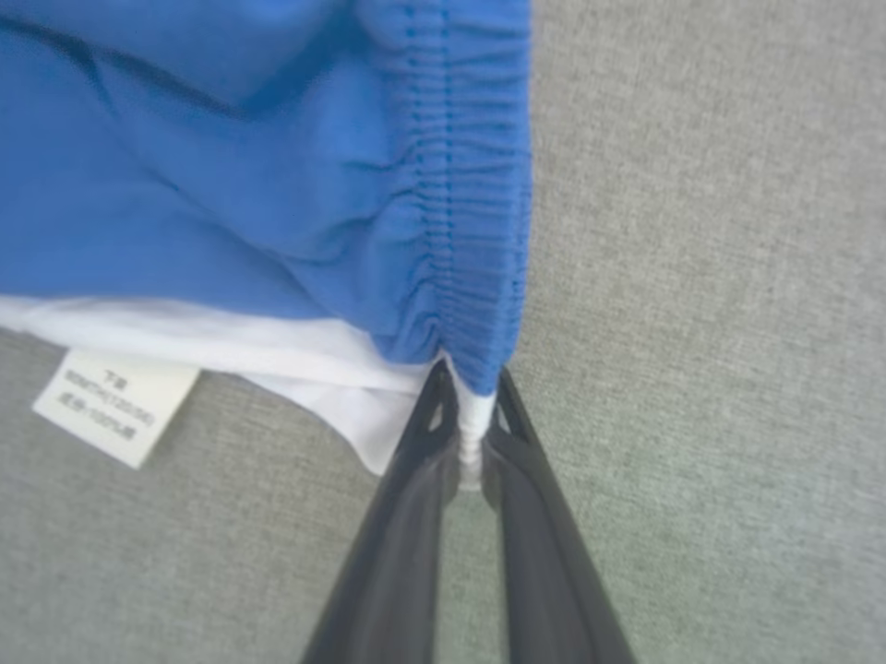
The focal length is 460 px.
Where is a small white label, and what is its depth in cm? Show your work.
Location: (113, 395)
Endpoints: (63, 359), (169, 421)
Size in pixels = √((169 - 63)² + (421 - 359)²) = 123 px
Physical size ≈ 3.2 cm
Distance = focal length · physical size / size in pixels = 460 · 3.2 / 123 = 12.0 cm
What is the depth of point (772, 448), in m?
0.12
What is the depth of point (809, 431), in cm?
11.9
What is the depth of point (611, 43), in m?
0.12
